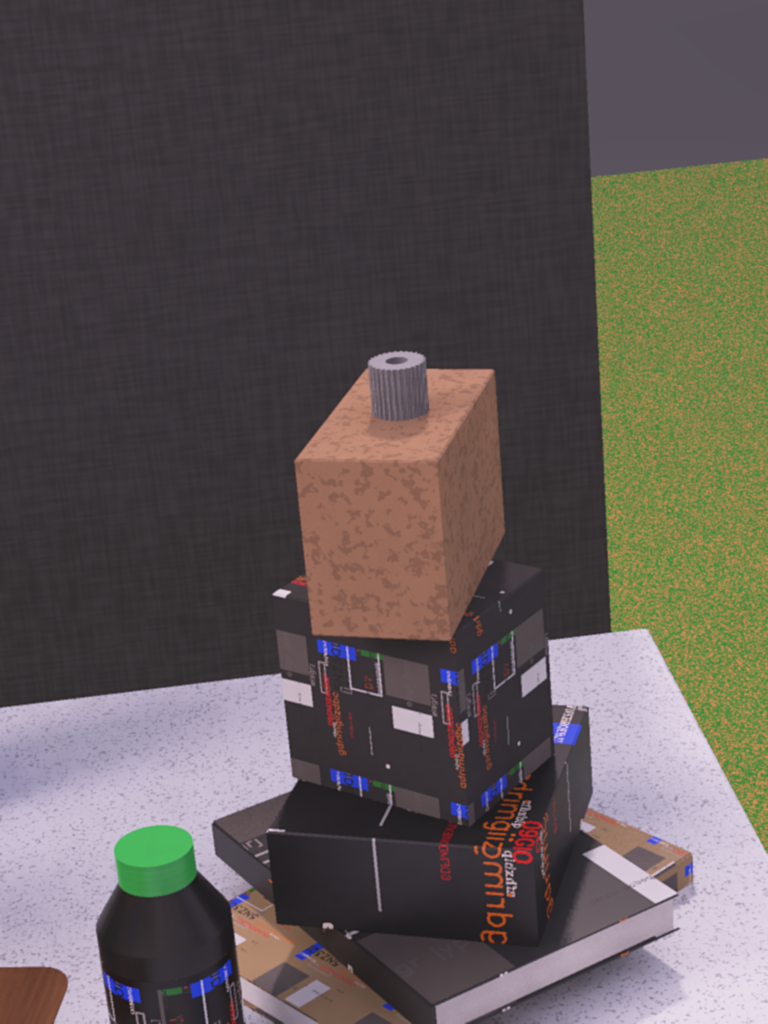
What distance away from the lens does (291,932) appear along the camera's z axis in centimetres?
92.2

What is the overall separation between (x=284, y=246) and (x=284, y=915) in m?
0.486

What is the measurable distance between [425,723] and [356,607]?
0.061m

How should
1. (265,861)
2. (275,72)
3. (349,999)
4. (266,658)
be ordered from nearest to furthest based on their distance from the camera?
(349,999), (265,861), (275,72), (266,658)

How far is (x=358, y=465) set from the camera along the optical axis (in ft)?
2.654

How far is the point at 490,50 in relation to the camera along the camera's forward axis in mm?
1229

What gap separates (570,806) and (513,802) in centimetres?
4.6

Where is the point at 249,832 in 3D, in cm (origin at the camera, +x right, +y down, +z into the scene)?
(-6.0, 14.3, 96.6)

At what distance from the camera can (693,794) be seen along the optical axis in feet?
3.376

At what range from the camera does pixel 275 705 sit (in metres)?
1.148

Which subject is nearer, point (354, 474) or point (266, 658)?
point (354, 474)

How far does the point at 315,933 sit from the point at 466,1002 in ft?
0.293

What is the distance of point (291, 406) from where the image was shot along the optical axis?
1295 mm

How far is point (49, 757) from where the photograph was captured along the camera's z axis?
1.115 metres

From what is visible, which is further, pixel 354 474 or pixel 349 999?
pixel 349 999

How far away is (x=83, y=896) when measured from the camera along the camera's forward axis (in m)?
0.989

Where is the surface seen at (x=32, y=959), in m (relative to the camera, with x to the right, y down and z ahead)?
(-0.153, 0.195, 0.945)
